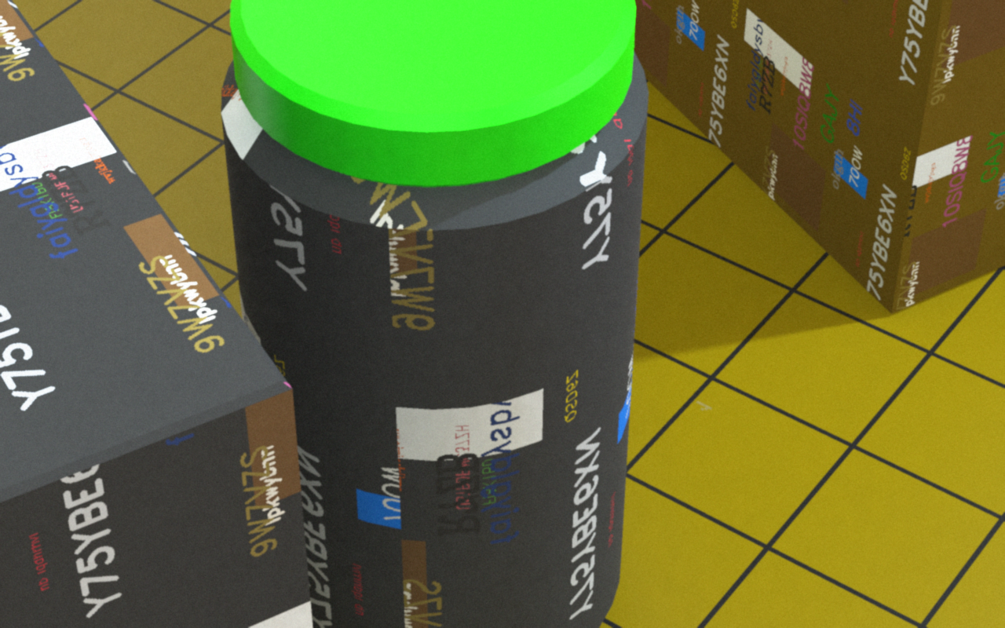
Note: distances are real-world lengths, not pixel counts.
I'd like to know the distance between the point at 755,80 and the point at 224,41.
6.1 in
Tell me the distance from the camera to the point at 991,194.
21.0 in
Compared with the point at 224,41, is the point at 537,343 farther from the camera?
no
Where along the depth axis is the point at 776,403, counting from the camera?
20.5 in
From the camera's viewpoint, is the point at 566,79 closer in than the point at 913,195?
yes
